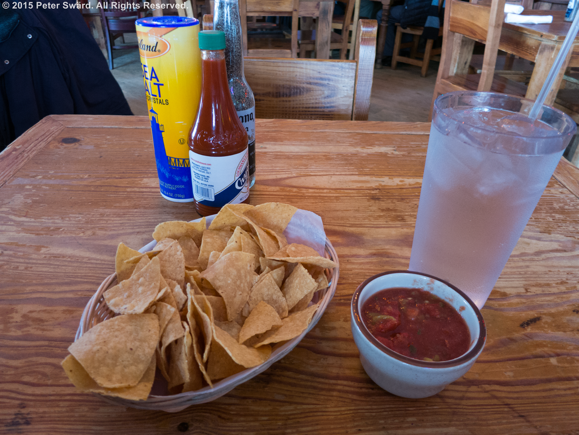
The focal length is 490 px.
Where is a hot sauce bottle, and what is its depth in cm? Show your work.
Location: (216, 136)
Edge pixels: (211, 30), (220, 207)
Apparent size = sqrt((220 - 211)^2 + (207 - 30)^2) = 177 px
Actual size ≈ 18.3 cm
Distance = focal length * actual size / apparent size = 490 * 18.3 / 177 = 50.7 cm
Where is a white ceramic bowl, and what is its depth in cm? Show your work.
Location: (403, 365)
Edge pixels: (366, 280), (449, 382)
Apparent size = sqrt((449 - 366)^2 + (382 - 280)^2) = 132 px
Actual size ≈ 9.5 cm
Distance = focal length * actual size / apparent size = 490 * 9.5 / 132 = 35.3 cm
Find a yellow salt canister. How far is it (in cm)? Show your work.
Location: (171, 96)
Edge pixels: (168, 16), (176, 201)
Apparent size = sqrt((176 - 168)^2 + (201 - 16)^2) = 185 px
Actual size ≈ 19.4 cm
Distance = focal length * actual size / apparent size = 490 * 19.4 / 185 = 51.4 cm
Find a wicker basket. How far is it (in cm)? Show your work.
Location: (220, 386)
Edge pixels: (75, 340), (315, 323)
Apparent size = sqrt((315 - 75)^2 + (340 - 323)^2) = 241 px
Actual size ≈ 17.1 cm
Distance = focal length * actual size / apparent size = 490 * 17.1 / 241 = 34.8 cm
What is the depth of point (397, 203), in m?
0.612
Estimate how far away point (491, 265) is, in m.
0.420
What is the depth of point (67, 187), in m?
0.616
